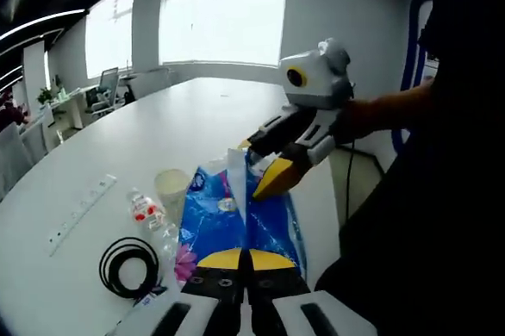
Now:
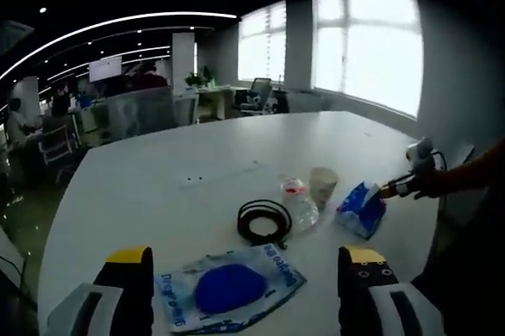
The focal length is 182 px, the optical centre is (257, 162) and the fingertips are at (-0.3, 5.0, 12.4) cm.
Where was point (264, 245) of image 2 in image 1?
[143, 299]
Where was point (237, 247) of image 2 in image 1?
[123, 312]
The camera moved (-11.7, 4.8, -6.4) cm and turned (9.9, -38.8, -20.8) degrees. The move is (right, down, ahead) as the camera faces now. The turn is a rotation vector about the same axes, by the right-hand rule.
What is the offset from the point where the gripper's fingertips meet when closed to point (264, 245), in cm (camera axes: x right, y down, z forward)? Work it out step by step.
Same point in image 1: (143, 299)
Lens distortion: too large to triangulate
Depth by eye ≈ 31.1 cm
Right of the camera ≈ 1.4 cm
Down from the camera ≈ 15.2 cm
Offset = (right, down, depth) - fingertips = (1.4, 15.2, 31.1) - (-0.3, 5.0, 12.4) = (1.7, 10.2, 18.7) cm
Between the fingers? no
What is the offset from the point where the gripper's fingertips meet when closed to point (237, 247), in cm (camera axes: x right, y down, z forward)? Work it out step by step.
Same point in image 1: (123, 312)
Lens distortion: too large to triangulate
Depth by eye ≈ 32.2 cm
Right of the camera ≈ -3.8 cm
Down from the camera ≈ 16.4 cm
Offset = (right, down, depth) - fingertips = (-3.8, 16.4, 32.2) - (-0.3, 5.0, 12.4) = (-3.5, 11.4, 19.8) cm
Between the fingers? no
